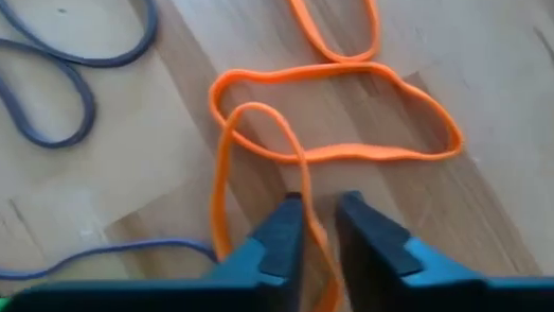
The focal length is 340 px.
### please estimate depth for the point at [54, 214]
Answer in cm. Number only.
11.1

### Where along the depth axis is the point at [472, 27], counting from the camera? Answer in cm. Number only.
10.0

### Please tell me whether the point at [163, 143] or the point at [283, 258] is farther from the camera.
point at [163, 143]

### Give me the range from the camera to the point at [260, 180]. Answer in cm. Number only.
10.7

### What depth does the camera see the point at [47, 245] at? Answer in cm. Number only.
11.2

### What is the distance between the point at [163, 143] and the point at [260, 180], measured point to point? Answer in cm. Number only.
3.2

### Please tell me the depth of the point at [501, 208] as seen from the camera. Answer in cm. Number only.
10.3

